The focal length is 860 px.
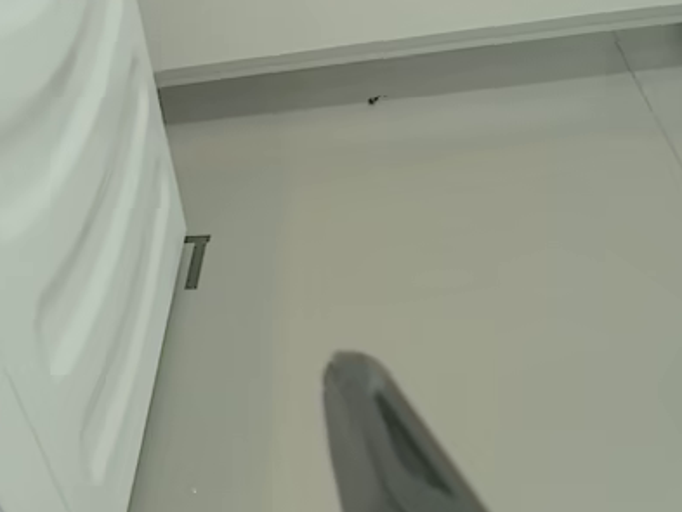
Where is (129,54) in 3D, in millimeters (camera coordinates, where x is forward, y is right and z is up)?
(626, -157, 152)

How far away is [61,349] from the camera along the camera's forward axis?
18.37 inches

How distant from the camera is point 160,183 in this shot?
0.721 m

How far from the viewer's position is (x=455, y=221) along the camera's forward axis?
2.701 feet

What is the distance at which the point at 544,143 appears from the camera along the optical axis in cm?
90.6

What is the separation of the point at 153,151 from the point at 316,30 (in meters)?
0.305

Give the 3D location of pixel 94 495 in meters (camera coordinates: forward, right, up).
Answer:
(0.495, -0.147, -0.146)

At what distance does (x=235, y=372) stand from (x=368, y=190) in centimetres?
26.6

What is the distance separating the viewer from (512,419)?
641mm

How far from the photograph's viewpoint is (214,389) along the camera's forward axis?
0.670 m

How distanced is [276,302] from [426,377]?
5.88 inches

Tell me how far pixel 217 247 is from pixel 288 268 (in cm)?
7.7

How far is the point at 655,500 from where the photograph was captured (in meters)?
0.587

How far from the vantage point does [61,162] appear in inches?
18.66

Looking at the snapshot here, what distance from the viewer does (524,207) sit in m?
0.833

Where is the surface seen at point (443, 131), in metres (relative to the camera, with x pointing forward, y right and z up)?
(0.942, 0.104, 0.131)
